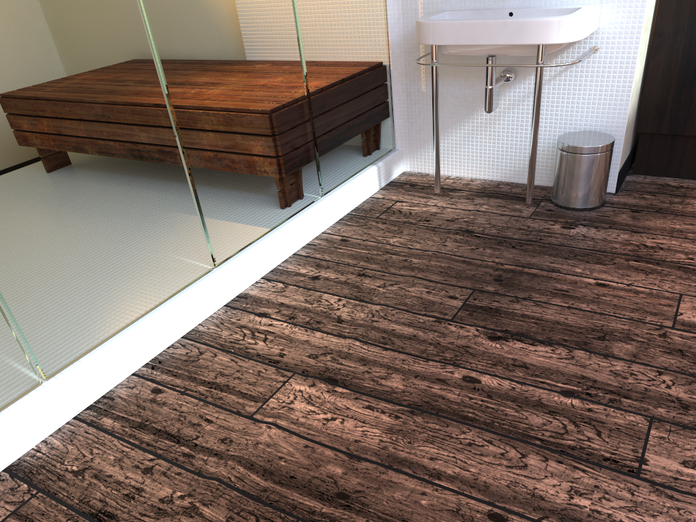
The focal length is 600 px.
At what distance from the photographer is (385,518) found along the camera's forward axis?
4.26ft

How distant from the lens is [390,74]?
2.84 metres

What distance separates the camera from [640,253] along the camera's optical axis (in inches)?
84.7

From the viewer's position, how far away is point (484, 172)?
2899 mm

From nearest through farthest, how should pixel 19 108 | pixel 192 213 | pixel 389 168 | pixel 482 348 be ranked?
pixel 19 108 → pixel 482 348 → pixel 192 213 → pixel 389 168

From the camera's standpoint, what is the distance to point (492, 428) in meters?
1.49

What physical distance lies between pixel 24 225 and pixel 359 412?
943 millimetres

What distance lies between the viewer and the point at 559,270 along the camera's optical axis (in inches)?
82.7

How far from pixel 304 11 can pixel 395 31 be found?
685 mm

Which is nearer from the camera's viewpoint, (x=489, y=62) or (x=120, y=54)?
(x=120, y=54)

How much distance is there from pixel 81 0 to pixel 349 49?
1.26 meters

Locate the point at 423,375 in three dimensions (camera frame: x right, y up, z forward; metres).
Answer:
(0.21, -0.25, 1.68)

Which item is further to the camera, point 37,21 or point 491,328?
point 491,328

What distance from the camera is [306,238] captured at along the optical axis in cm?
245

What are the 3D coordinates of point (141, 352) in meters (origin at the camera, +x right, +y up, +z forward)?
(-0.62, -0.20, 1.82)

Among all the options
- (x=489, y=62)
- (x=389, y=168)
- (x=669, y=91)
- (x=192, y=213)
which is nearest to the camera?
(x=192, y=213)

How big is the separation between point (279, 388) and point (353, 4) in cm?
164

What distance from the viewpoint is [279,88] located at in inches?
85.0

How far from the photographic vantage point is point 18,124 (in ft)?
4.52

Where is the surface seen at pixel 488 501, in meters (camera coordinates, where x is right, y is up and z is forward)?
(0.30, -0.47, 1.31)

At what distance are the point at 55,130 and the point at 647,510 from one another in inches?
62.5

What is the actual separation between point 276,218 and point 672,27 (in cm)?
177

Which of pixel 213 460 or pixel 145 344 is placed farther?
pixel 145 344
